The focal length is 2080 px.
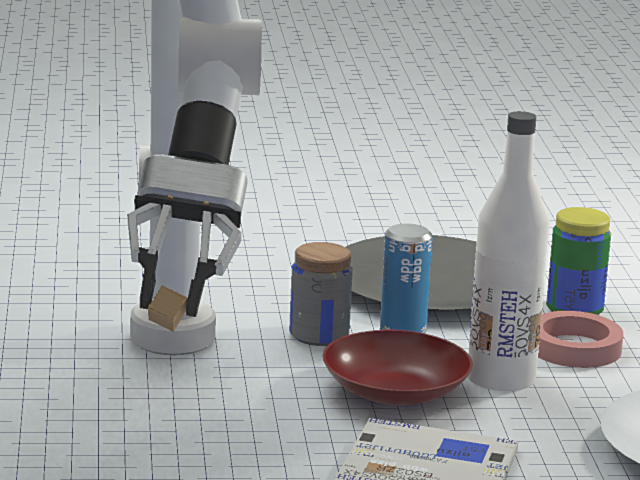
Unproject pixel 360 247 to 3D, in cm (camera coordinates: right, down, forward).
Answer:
(5.1, 0.9, 258.9)

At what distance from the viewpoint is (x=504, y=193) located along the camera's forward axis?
7.192ft

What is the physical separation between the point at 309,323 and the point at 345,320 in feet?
0.140

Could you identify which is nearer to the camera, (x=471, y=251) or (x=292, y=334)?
(x=292, y=334)

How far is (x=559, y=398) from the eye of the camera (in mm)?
2240

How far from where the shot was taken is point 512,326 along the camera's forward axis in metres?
2.225

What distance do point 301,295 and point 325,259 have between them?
0.166 feet

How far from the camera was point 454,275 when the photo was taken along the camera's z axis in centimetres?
255.5

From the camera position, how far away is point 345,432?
2.140 metres

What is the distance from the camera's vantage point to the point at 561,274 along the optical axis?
2432 millimetres

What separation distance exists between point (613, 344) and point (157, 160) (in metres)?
0.647

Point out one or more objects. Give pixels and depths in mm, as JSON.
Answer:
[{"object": "bowl", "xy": [397, 365], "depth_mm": 2286}, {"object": "jar", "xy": [320, 293], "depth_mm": 2316}]

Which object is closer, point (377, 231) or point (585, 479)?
point (585, 479)

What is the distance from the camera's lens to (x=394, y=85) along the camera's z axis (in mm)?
3334

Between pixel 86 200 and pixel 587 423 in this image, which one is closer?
pixel 587 423

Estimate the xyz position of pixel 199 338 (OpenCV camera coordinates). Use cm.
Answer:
(-13.4, 10.9, 230.5)

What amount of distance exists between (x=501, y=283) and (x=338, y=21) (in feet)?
5.115

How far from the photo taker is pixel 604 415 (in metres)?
2.151
